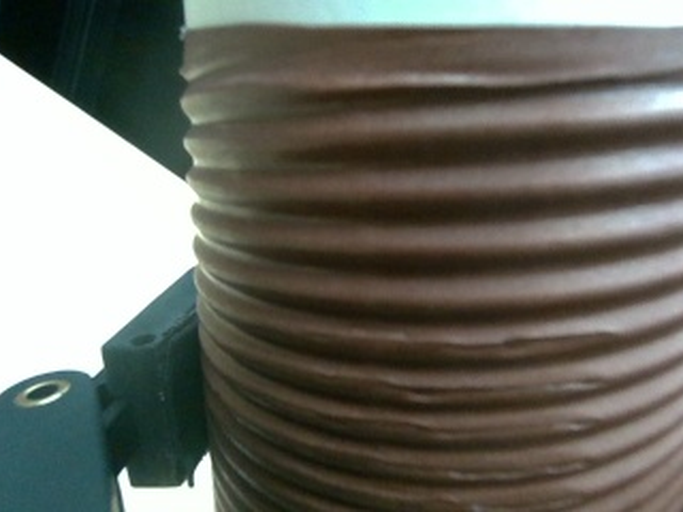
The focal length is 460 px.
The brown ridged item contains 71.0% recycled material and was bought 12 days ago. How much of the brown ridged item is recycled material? It contains 71.0% recycled material.
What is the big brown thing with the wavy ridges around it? A ribbed cup
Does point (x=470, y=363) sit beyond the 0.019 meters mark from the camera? Yes
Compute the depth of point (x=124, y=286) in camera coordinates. Estimated at 0.295 meters.
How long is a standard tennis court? A standard tennis court is about 23.77 metres (78 feet) long.
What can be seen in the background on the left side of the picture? There is a bright white surface with a dark area beyond it.
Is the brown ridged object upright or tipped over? Upright
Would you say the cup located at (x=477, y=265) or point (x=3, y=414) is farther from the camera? Farther: point (x=3, y=414)
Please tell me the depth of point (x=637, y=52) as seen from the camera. 0.040 meters.
